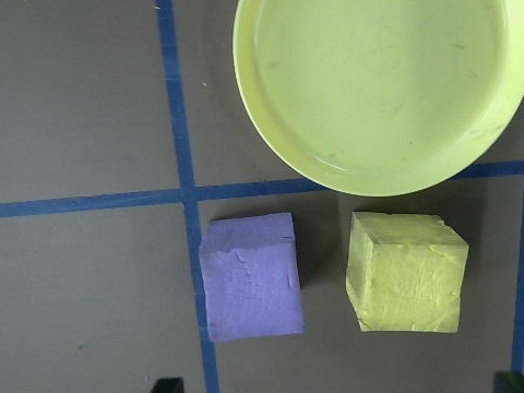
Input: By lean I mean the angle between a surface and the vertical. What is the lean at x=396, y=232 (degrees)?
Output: 0 degrees
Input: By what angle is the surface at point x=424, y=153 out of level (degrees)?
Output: 21 degrees
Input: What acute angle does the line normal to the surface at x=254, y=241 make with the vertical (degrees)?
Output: 86 degrees
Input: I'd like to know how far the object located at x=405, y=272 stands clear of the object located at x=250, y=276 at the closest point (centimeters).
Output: 3.4 cm
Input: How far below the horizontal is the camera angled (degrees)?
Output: 73 degrees
